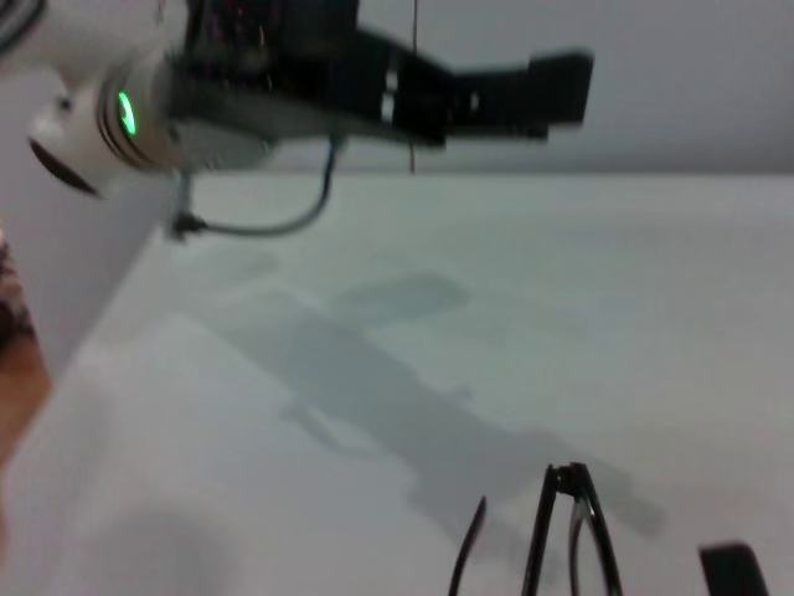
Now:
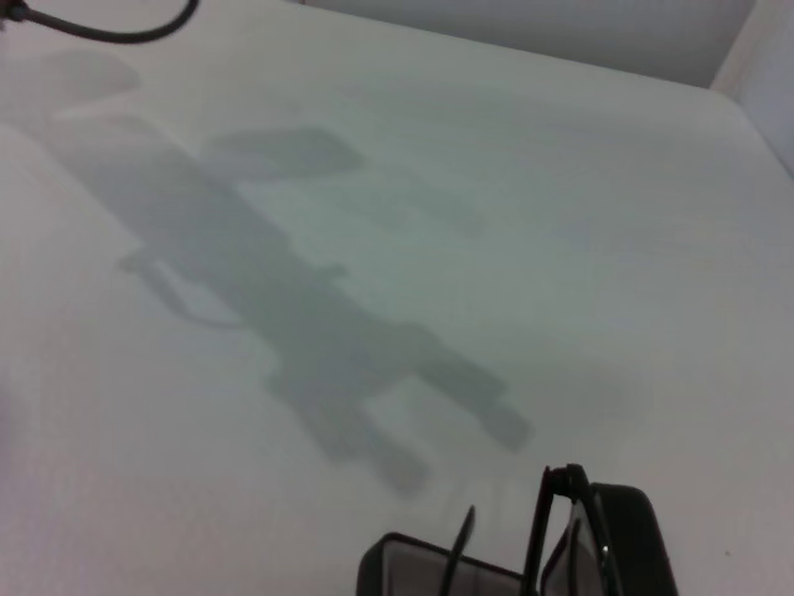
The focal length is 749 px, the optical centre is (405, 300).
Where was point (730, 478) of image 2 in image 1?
out of view
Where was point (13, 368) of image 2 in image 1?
[208, 510]
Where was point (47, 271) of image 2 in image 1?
[224, 427]
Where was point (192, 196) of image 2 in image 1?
[331, 348]
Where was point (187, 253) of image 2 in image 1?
[333, 397]
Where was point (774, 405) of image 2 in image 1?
out of view
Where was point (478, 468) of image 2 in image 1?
[621, 559]
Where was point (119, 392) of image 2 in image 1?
[295, 522]
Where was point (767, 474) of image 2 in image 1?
out of view
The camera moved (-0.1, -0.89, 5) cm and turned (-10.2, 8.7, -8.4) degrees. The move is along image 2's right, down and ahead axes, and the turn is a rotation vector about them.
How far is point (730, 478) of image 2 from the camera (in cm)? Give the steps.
Same point in image 1: out of view, so can't triangulate
Depth by eye ≈ 35.6 cm
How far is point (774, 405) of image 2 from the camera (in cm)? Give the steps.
Same point in image 1: out of view, so can't triangulate
Depth by eye ≈ 40.0 cm
